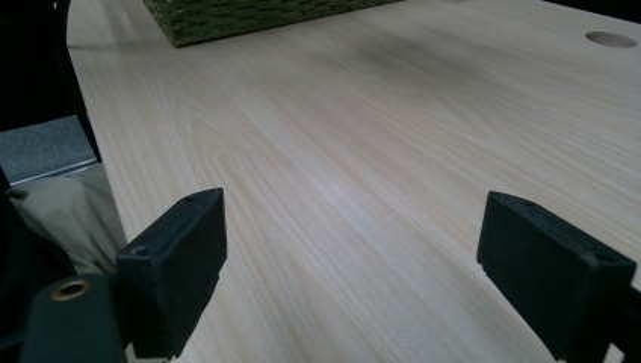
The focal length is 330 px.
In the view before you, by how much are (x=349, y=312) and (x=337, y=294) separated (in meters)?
0.010

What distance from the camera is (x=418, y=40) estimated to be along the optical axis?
0.364 metres

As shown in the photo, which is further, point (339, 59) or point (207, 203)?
point (339, 59)

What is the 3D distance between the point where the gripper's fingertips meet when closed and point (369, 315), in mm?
65

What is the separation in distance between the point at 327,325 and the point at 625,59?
396 millimetres

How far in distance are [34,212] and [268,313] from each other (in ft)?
0.872

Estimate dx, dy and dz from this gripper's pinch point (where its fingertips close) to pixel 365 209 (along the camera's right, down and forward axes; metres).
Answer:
(0.018, 0.008, 0.080)

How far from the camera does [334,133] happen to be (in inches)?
9.63

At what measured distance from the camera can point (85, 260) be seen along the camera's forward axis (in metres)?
0.286

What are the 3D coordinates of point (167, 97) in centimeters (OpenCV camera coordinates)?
(-13.2, -7.4, 28.3)

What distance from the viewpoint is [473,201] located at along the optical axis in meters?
0.195

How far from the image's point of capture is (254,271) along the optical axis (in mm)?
165

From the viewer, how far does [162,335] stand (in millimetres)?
68

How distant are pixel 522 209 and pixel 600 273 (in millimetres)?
23

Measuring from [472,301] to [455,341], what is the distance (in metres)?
0.021

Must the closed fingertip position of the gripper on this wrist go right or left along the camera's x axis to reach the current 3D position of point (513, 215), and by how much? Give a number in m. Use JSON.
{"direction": "right", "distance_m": 0.039}

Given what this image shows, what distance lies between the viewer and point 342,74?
30.9cm

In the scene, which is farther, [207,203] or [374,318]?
[374,318]

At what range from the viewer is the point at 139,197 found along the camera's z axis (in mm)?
201

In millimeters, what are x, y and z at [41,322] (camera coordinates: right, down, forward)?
(-46, 23, 54)

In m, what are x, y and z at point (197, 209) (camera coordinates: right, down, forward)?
(-0.032, 0.007, 0.086)

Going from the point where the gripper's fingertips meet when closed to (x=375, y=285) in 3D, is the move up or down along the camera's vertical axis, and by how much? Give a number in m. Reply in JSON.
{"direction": "down", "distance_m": 0.041}

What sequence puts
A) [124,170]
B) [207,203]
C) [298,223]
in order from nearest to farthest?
[207,203]
[298,223]
[124,170]

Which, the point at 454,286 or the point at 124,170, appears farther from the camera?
the point at 124,170

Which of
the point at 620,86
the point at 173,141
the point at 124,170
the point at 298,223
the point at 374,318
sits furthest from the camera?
the point at 620,86

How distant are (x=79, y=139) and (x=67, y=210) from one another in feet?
3.690

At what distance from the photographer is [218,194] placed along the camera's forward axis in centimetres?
9.6
